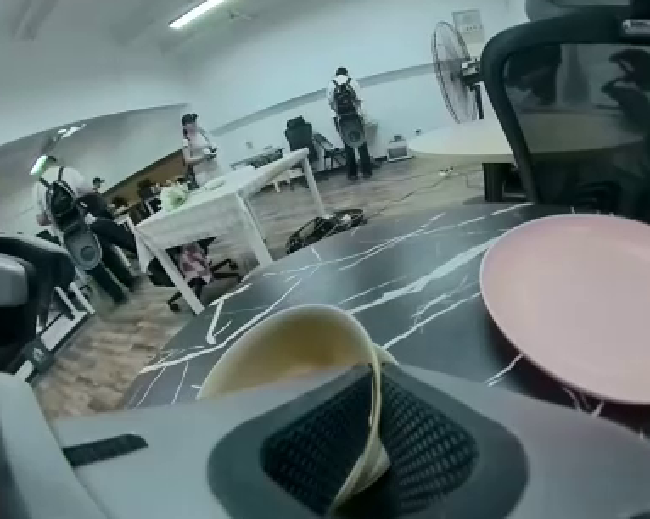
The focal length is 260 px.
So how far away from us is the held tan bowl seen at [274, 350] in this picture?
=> ~15.7 centimeters
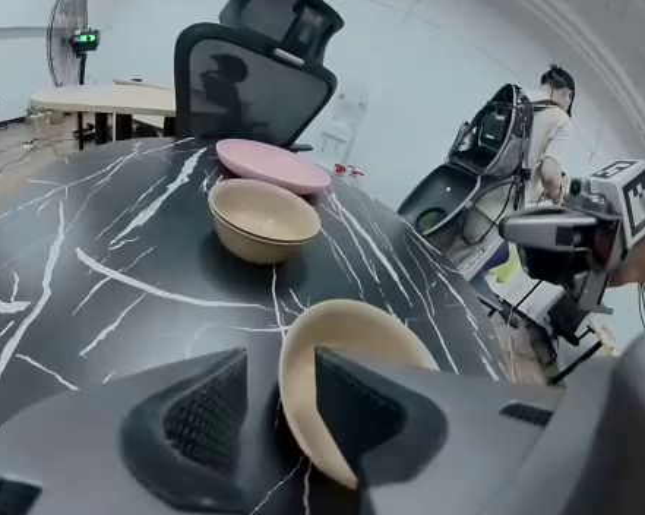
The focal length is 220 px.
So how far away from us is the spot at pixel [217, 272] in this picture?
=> ~18.6 centimeters
